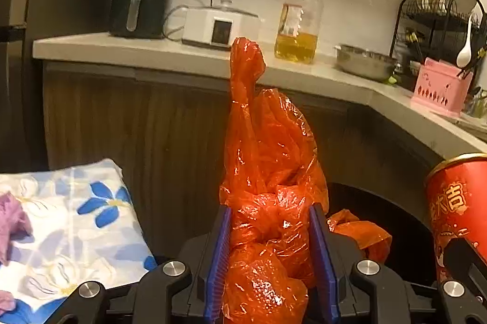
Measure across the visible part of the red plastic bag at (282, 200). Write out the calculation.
Physical span ≈ 5.3 cm
Endpoints: (219, 200), (328, 200)
Apparent span = 328 - 219 = 109 px
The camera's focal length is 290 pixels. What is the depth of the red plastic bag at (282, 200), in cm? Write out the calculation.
Depth = focal length * physical span / apparent span = 290 * 5.3 / 109 = 14.1 cm
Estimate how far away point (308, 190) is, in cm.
13.7
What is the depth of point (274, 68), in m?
0.697
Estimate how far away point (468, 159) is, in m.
0.129
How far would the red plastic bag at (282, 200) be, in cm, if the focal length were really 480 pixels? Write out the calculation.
Depth = focal length * physical span / apparent span = 480 * 5.3 / 109 = 23.3 cm
